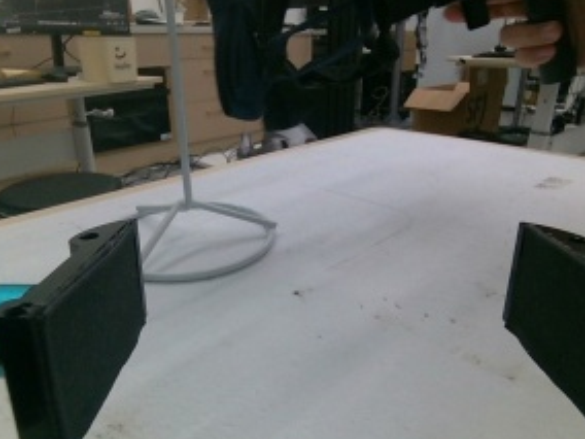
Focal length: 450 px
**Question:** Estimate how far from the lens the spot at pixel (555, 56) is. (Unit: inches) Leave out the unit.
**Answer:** 12.5

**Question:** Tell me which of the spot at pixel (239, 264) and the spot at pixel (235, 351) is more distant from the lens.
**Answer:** spot at pixel (239, 264)

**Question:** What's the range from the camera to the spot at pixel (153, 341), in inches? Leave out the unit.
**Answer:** 8.9

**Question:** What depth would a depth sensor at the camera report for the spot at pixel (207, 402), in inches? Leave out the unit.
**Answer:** 7.4

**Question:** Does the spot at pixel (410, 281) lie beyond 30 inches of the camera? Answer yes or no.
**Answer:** No

